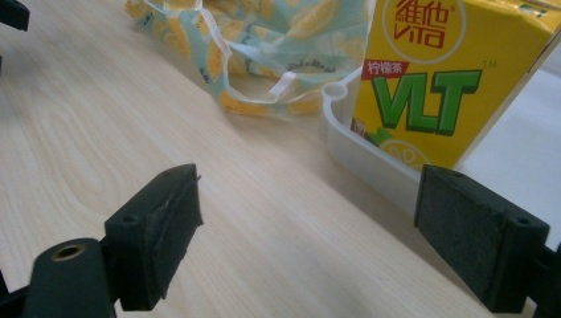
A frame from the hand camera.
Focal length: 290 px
**Question:** Is the separation between the surface at (x=499, y=96) and the camera under 20 cm?
**Answer:** yep

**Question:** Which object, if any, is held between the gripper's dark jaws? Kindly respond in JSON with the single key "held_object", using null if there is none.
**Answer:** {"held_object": null}

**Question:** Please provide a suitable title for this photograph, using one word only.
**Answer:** Tabletop

**Question:** need distance the surface at (x=514, y=298) to the surface at (x=496, y=288)
Use cm. Digits only.
**Answer:** 0.5

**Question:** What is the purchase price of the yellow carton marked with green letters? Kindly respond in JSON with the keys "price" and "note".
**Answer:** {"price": null, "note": "The price cannot be determined from the photograph."}

**Question:** Compute the norm of the vector from the surface at (x=426, y=194) to the surface at (x=263, y=198). Use cm. Digits only.
**Answer:** 10.8

**Question:** Estimate how far the carton located at (x=438, y=80) lies from the surface at (x=209, y=206) in the physical scene. Use cm. Digits only.
**Answer:** 14.3

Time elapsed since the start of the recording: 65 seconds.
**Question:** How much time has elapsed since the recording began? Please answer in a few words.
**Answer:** 65 seconds

